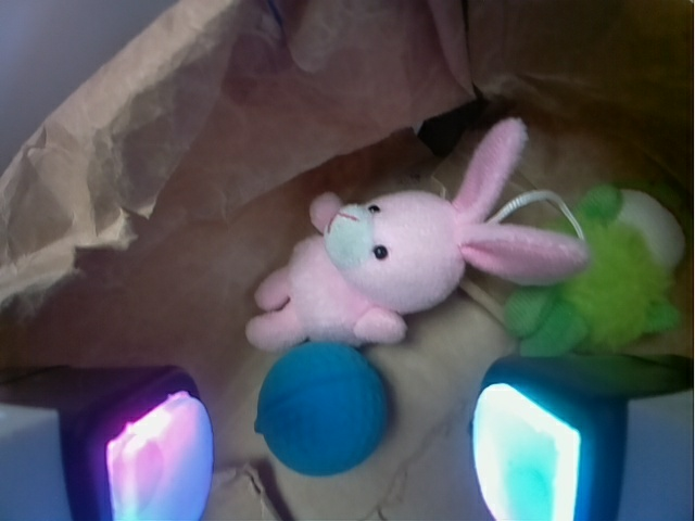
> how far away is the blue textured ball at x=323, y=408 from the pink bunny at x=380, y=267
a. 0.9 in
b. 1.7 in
b. 1.7 in
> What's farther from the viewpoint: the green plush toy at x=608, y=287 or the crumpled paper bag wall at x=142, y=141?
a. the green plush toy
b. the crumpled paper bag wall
a. the green plush toy
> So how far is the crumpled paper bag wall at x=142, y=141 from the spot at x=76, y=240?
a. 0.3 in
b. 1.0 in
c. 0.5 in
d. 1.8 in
b. 1.0 in
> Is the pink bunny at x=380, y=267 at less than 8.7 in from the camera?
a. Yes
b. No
a. Yes
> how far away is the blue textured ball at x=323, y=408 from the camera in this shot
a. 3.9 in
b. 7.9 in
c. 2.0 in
a. 3.9 in
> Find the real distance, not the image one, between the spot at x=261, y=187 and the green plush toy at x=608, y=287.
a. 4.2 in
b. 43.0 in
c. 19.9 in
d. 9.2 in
a. 4.2 in
